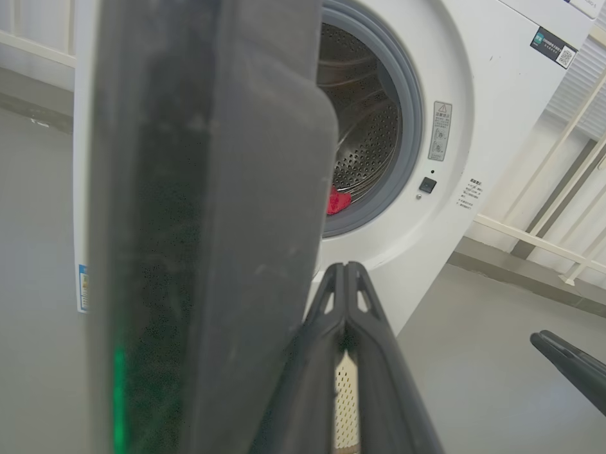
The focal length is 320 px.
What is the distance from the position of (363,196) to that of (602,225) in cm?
143.3

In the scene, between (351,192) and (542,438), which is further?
(542,438)

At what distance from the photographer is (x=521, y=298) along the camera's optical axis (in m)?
1.213

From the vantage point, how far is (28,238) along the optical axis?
72.9cm

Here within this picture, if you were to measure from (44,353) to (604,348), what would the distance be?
5.561ft

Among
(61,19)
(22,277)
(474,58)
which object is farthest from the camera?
(61,19)

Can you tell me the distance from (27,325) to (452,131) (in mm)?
768

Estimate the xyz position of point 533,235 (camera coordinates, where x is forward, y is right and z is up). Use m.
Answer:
(1.287, 1.034, -0.043)

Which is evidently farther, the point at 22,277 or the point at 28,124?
the point at 28,124

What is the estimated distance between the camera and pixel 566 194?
116.5cm

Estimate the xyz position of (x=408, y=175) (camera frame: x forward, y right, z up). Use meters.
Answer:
(0.446, 0.155, 0.075)

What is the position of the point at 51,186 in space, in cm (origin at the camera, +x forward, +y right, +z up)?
(86.7, -64.2, 10.5)

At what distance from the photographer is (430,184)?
1.484ft

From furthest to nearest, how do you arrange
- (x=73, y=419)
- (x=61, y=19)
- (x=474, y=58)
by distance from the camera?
(x=61, y=19), (x=73, y=419), (x=474, y=58)

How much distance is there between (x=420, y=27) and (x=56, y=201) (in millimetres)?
900

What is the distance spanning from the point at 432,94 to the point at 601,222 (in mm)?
1425

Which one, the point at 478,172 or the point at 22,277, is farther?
the point at 22,277

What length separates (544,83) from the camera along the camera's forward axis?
0.359 metres

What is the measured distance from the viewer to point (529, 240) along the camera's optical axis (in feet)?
4.179

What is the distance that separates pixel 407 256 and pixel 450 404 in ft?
1.459

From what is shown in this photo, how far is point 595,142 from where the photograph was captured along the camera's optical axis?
1.044 metres

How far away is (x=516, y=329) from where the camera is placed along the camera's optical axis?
1.017m

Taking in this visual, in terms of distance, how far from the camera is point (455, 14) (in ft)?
1.104
